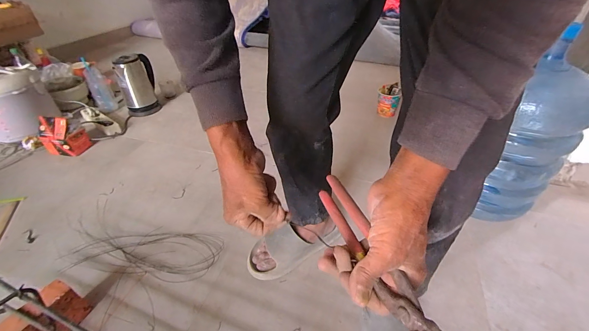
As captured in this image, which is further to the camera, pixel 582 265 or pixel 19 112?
pixel 19 112

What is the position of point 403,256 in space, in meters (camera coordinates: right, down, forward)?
(0.096, 0.080, 0.241)

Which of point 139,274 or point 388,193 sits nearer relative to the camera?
point 388,193

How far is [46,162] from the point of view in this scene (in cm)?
100.7

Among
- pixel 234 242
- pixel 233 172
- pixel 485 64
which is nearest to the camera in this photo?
pixel 485 64

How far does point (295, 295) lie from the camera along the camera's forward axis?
2.047ft

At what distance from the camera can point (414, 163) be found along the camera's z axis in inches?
9.81

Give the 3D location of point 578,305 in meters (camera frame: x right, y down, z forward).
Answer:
(0.614, 0.303, 0.590)

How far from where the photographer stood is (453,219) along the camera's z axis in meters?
0.318

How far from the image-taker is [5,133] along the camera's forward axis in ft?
3.384

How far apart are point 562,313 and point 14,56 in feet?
7.058

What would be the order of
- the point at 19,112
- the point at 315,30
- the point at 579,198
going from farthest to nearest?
the point at 19,112 → the point at 579,198 → the point at 315,30

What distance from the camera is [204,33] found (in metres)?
0.298

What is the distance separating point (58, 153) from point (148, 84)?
0.471m

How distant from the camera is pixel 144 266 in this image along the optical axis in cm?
67.3

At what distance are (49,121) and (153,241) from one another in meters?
0.678

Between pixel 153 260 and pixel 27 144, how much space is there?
829mm

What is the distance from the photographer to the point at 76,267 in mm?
655

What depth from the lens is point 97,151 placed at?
3.552 ft

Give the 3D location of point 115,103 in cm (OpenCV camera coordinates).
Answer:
(-87.5, -30.3, 133.4)

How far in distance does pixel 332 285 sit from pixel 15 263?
2.565 feet

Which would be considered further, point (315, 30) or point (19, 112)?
point (19, 112)

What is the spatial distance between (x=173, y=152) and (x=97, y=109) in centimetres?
49.1
